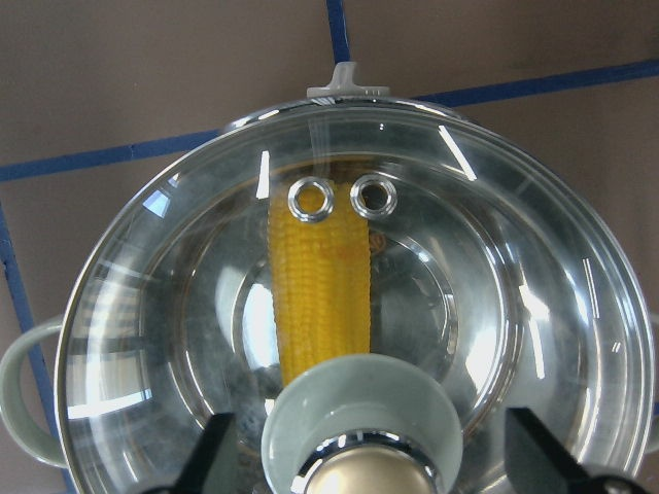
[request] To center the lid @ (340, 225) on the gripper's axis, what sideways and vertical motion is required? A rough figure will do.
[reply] left by 1 centimetre, up by 6 centimetres
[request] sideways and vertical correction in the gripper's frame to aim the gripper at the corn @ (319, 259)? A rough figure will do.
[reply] left by 2 centimetres, up by 5 centimetres
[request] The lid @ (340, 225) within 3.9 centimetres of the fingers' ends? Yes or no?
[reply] no
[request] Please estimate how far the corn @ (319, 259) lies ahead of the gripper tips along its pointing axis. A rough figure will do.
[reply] ~7 centimetres
